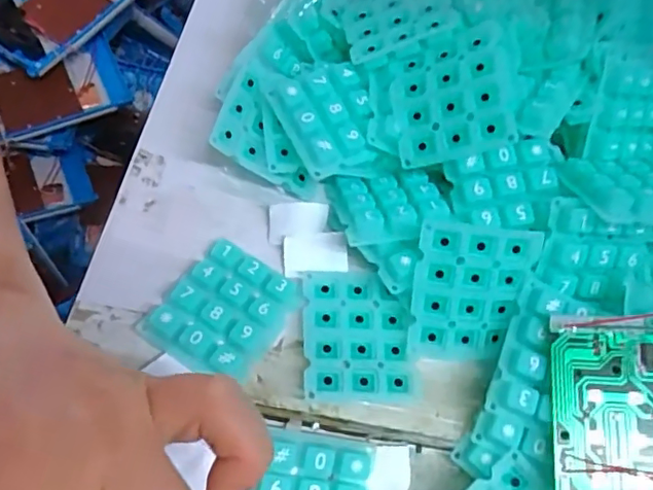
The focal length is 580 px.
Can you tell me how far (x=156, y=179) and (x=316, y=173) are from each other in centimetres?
8.2

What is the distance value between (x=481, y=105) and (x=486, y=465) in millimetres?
150

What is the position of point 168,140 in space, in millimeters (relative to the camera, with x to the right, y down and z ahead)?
(-81, -53, 298)

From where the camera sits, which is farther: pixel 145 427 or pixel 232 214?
pixel 232 214

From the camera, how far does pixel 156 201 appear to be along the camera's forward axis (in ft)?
0.918

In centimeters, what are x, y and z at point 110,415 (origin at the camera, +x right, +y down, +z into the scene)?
(-5.5, 4.4, 15.0)

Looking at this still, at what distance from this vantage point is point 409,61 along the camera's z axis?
27.1 centimetres

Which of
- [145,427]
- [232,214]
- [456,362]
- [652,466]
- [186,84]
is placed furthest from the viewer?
[186,84]

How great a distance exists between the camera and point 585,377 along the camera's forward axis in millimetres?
225

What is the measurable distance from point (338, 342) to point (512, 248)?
83mm

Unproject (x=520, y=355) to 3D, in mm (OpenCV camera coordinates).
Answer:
(78, 44, 234)

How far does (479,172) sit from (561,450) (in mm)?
120

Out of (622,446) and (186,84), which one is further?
(186,84)

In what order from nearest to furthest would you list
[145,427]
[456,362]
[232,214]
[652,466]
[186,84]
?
1. [145,427]
2. [652,466]
3. [456,362]
4. [232,214]
5. [186,84]

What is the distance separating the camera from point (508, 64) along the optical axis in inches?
10.35

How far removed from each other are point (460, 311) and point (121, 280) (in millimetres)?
148

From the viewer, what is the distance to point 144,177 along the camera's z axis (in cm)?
28.6

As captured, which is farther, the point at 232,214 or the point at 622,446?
the point at 232,214

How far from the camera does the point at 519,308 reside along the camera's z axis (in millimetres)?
249

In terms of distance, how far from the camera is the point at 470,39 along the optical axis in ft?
0.865

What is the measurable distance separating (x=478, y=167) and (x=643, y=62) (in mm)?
98

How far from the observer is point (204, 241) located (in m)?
0.271

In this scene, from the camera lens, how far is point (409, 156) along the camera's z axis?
0.866 feet
